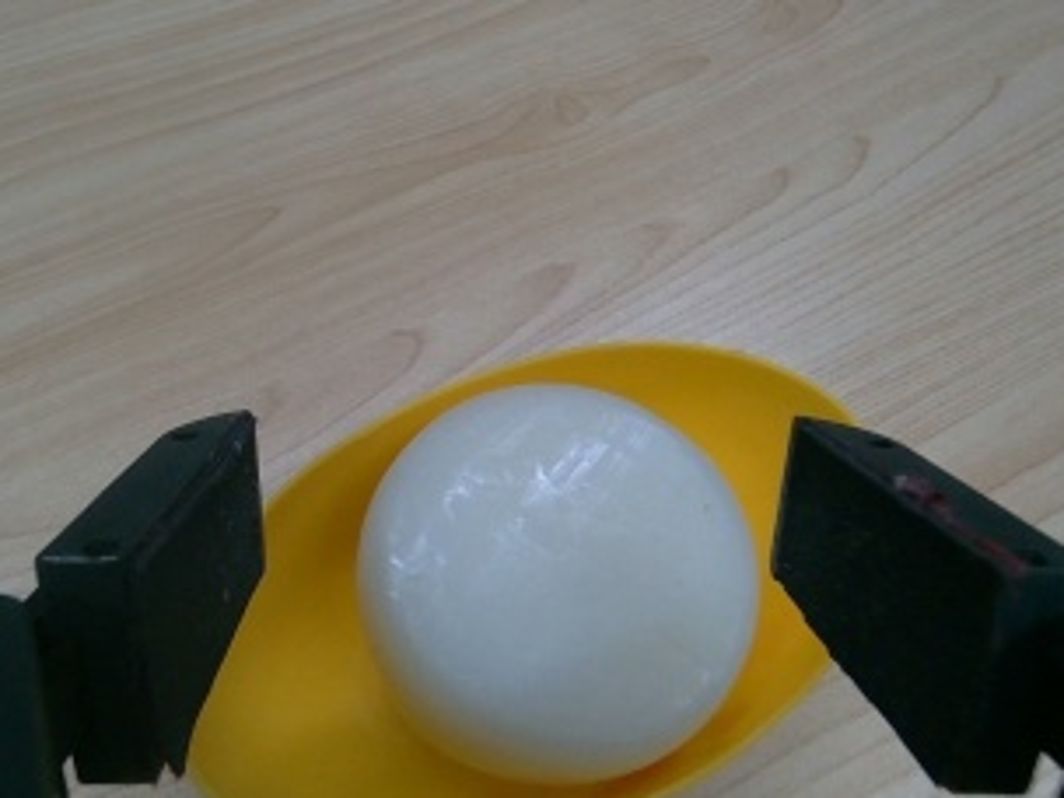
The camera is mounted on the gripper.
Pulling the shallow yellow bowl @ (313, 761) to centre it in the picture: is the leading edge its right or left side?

right

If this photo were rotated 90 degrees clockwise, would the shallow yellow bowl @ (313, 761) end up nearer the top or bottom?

top

